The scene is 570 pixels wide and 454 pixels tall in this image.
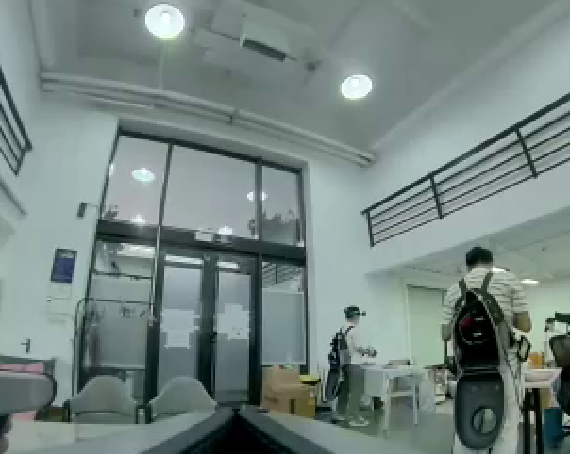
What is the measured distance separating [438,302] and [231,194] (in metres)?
5.773

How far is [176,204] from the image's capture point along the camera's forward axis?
4482mm

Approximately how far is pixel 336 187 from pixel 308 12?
3.277 m

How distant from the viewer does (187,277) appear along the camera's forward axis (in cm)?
416.0

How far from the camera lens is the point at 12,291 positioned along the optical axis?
101.77 inches

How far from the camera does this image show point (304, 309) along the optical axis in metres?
5.074

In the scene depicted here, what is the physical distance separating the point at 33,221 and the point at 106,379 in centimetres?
278.3

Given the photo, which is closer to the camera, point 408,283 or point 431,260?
point 431,260

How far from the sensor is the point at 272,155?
18.284 ft

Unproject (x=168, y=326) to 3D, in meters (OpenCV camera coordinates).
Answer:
(-1.687, 1.456, 3.766)

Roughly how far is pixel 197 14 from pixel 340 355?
5.650 metres

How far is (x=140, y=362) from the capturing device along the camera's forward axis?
337.9 cm

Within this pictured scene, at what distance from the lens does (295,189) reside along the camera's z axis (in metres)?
5.965

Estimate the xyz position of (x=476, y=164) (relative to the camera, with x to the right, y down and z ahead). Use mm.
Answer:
(2946, -1007, 4107)

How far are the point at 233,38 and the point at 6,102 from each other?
10.639 ft

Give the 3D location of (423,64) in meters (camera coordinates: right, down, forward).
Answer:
(2.595, -3.010, 4.888)

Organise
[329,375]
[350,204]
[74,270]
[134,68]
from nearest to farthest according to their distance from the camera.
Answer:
1. [74,270]
2. [329,375]
3. [134,68]
4. [350,204]

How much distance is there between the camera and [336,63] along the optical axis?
16.679 ft

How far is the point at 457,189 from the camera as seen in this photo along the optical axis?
4.388 m

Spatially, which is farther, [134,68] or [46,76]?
[134,68]

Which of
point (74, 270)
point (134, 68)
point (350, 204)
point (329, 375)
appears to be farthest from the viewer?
point (350, 204)

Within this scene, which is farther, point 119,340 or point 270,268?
point 270,268

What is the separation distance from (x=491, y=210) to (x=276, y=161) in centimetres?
385.4
